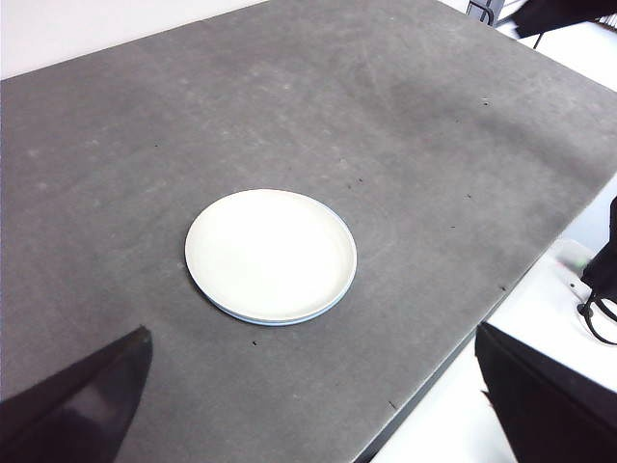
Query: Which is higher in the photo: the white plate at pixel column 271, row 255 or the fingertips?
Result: The white plate at pixel column 271, row 255.
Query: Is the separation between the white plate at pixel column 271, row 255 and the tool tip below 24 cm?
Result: No.
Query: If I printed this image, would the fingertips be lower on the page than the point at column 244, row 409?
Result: No.
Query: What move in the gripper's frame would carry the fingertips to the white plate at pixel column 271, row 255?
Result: 5.7 cm left, 15.0 cm down, 40.2 cm forward.
